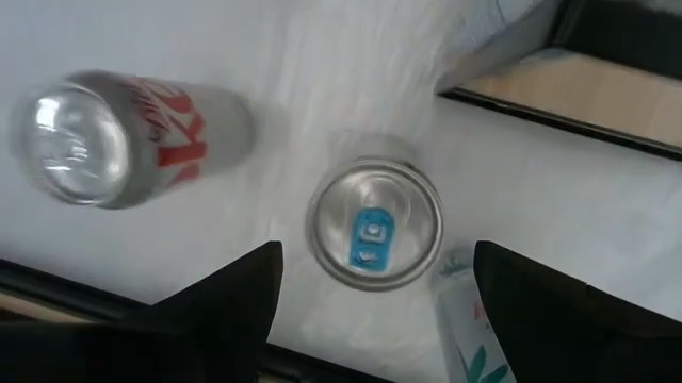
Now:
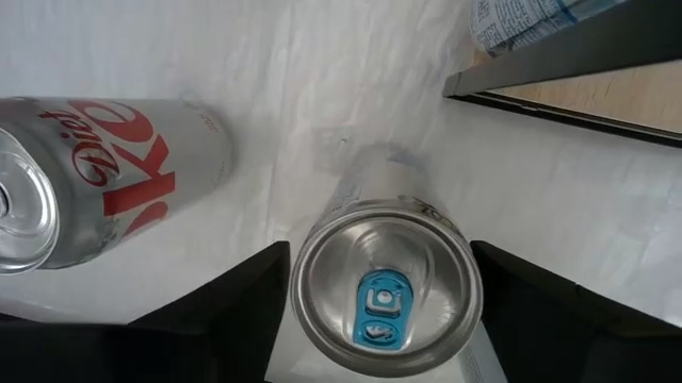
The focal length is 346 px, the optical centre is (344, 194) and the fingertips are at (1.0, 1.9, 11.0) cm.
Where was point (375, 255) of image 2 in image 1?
[367, 198]
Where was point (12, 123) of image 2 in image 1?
[99, 89]
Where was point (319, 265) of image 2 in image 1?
[326, 204]
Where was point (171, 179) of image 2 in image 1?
[203, 147]
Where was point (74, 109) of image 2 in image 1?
[138, 83]
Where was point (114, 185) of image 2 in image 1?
[165, 143]
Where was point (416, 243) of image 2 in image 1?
[398, 192]
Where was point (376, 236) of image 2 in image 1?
[369, 185]
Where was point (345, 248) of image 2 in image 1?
[346, 192]
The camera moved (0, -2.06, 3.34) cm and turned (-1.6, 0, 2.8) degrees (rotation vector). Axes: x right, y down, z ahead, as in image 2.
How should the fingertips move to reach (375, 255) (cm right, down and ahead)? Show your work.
In image 1: (367, 198)
Lens distortion: small
Corrected for the turn = (367, 198) rotated by (1.6, 0, -2.8) degrees = (367, 187)
Disparity in y = 187 - 255 = -68 px
Pixels from centre = 187 - 194 = -7 px
Depth = (focal length × move down - pixels from centre × move ahead) / disparity = (346 × (-2.06) - (-7) × 3.34) / (-68) = (-712.76 - (-23.38)) / (-68) = -689.38 / (-68) = 10.1 cm
Right of the camera = (x - centre x) × depth / focal length = (375 - 344) × 10.1 / 346 = 0.9 cm
Down from the camera = (y - centre y) × depth / focal length = (255 - 194) × 10.1 / 346 = 1.8 cm
Offset = (right, down, depth) - fingertips = (0.9, 1.8, 10.1) - (1.0, 1.9, 11.0) = (-0.1, -0.1, -0.9) cm
Would the fingertips close on that exact spot? yes
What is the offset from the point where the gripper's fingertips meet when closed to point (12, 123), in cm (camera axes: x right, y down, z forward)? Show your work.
In image 1: (99, 89)
Lens distortion: small
Corrected for the turn = (99, 89) rotated by (1.6, 0, -2.8) degrees = (92, 91)
Disparity in x = 92 - 12 = 80 px
Pixels from centre = 92 - 344 = -252 px
Depth = (focal length × move right - pixels from centre × move ahead) / disparity = (346 × 0 - (-252) × 3.34) / 80 = (0 - (-841.68)) / 80 = 841.68 / 80 = 10.5 cm
Right of the camera = (x - centre x) × depth / focal length = (12 - 344) × 10.5 / 346 = -10.1 cm
Down from the camera = (y - centre y) × depth / focal length = (123 - 194) × 10.5 / 346 = -2.2 cm
Offset = (right, down, depth) - fingertips = (-10.1, -2.2, 10.5) - (1.0, 1.9, 11.0) = (-11.1, -4.1, -0.5) cm
Would the fingertips close on that exact spot? no
